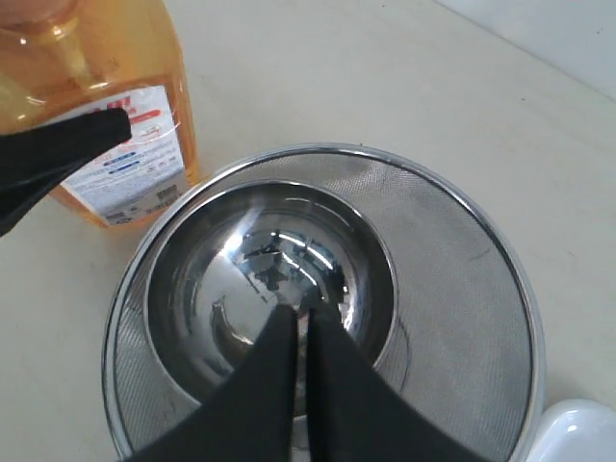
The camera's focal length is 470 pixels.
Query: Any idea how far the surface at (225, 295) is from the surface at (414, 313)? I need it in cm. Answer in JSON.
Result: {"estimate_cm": 12.2}
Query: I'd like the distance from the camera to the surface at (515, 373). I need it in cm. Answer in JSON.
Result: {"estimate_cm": 23.6}
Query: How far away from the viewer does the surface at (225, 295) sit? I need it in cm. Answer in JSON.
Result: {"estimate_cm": 28.9}
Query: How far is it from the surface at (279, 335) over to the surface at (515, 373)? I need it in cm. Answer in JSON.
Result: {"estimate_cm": 18.5}
